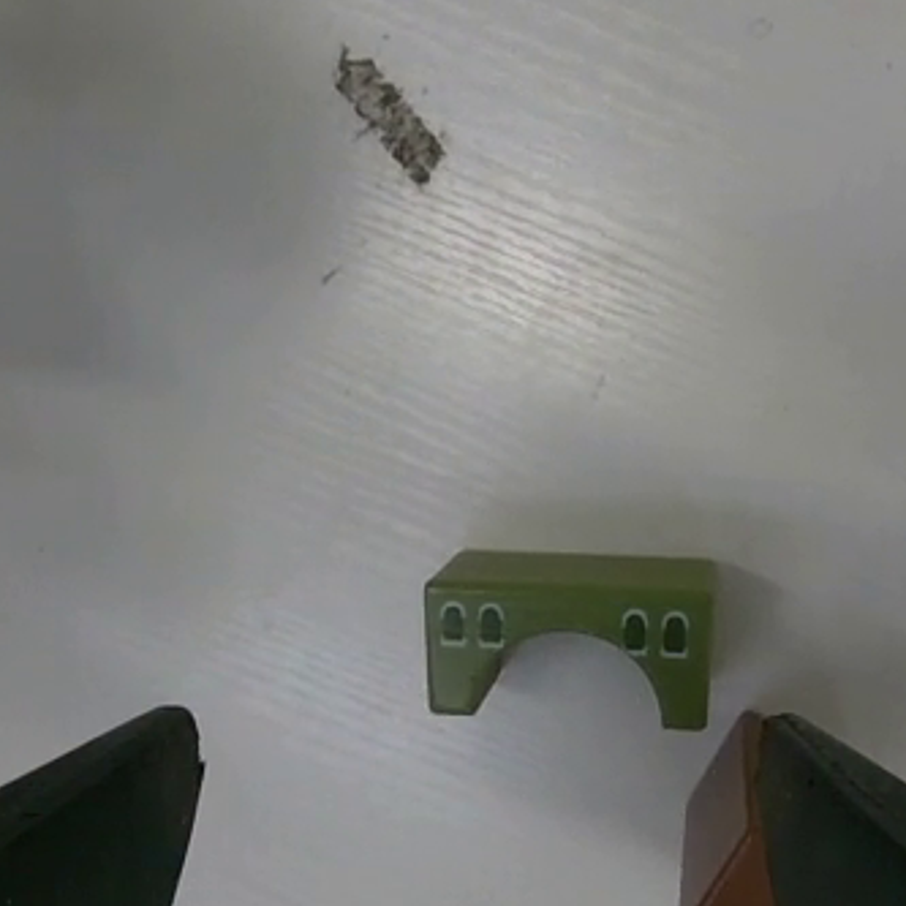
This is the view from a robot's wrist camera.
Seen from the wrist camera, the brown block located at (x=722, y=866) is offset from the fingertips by 4.4 centimetres right.
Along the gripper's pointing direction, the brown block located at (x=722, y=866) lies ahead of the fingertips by 0.8 centimetres.
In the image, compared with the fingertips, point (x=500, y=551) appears higher.
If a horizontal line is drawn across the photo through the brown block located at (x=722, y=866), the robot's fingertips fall above it.
